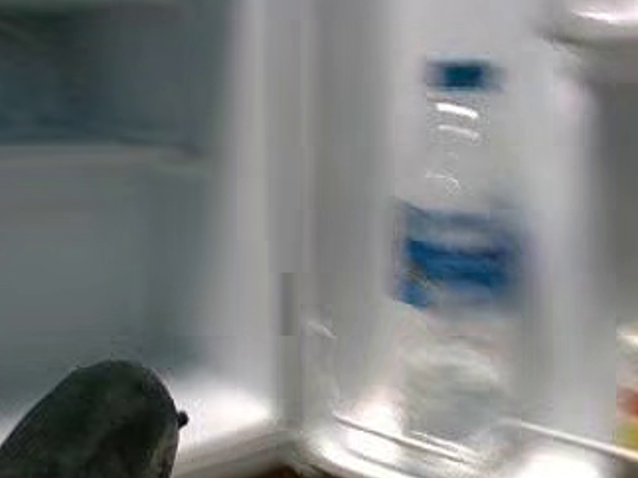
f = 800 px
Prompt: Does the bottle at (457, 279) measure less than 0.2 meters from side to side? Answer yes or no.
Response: yes

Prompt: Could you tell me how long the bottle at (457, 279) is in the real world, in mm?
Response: It's 202 millimeters long.

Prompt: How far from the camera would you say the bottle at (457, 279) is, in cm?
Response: The camera is 39.7 centimeters from the bottle at (457, 279).

